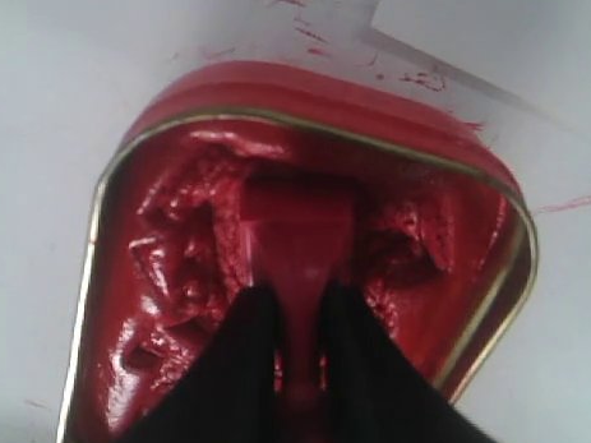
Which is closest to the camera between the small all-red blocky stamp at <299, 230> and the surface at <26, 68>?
The small all-red blocky stamp at <299, 230>, by the look of it.
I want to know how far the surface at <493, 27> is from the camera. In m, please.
The surface at <493, 27> sits about 0.152 m away.
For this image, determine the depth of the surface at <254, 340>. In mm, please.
95 mm, roughly.
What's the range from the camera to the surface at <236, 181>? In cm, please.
Maybe 12.6 cm.
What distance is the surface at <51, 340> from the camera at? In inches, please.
The depth is 7.2 in.
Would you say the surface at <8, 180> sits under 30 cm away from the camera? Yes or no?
yes
